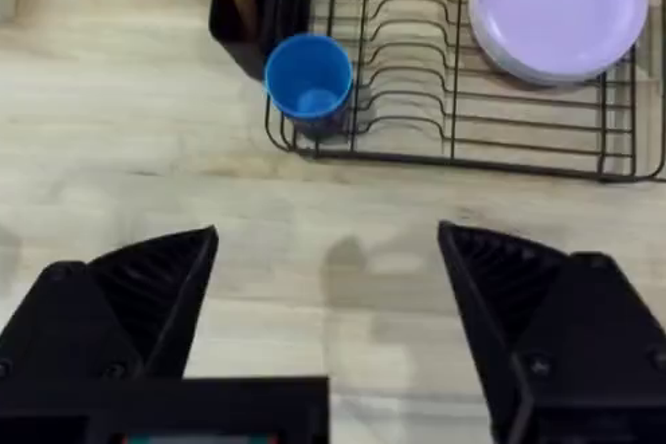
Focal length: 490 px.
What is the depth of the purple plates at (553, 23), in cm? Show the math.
Real size ≈ 17.2 cm
Endpoints: (471, 23), (645, 23)
Size in pixels = 645 − 471 = 174 px
Depth = focal length × real size ÷ size in pixels = 490 × 17.2 ÷ 174 = 48.4 cm
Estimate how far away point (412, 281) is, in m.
0.531
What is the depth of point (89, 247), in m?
0.556
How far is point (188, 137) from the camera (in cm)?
57.1
